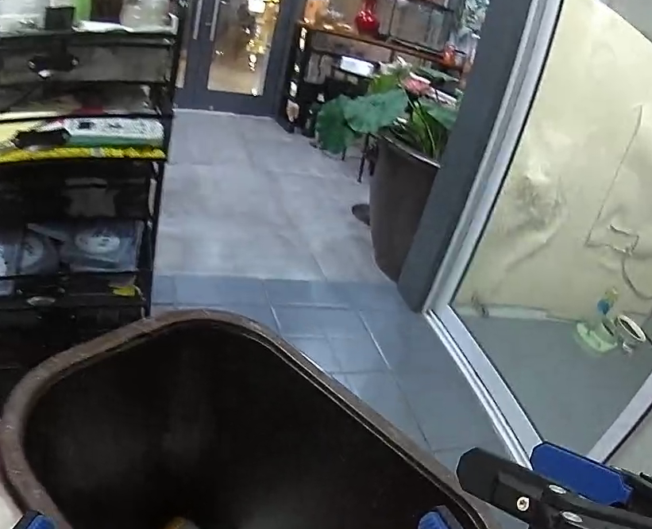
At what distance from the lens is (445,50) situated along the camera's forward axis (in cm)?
418.9

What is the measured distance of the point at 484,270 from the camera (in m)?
1.643

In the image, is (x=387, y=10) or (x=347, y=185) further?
(x=387, y=10)

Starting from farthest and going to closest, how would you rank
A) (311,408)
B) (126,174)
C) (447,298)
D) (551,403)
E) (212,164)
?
(212,164), (447,298), (551,403), (126,174), (311,408)

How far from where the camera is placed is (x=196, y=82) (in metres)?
4.038

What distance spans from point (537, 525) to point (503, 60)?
1.445 m

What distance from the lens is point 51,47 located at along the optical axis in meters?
0.554

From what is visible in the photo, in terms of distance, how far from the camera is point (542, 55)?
1254 millimetres

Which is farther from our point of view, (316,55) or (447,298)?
(316,55)

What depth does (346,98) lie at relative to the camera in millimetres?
2035

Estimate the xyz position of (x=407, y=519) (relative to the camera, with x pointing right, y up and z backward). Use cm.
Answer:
(6.2, -17.1, -30.1)

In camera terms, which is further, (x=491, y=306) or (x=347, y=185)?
(x=347, y=185)

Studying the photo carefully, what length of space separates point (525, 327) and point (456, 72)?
123.10 inches

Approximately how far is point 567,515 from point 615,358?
205.6cm

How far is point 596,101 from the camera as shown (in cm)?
140.5

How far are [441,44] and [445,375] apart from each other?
3.776 metres

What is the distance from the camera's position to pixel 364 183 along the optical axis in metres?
3.280

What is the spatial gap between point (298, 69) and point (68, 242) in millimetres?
3695

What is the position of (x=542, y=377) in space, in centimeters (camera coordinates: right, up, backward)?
(73.8, -33.3, -149.8)

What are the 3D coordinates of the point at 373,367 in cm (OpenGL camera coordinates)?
(14.3, -29.9, -141.7)

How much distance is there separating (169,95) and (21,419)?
1.781 ft

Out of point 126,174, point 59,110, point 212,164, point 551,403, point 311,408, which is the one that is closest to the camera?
point 311,408

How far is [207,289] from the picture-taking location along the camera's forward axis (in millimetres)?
1574
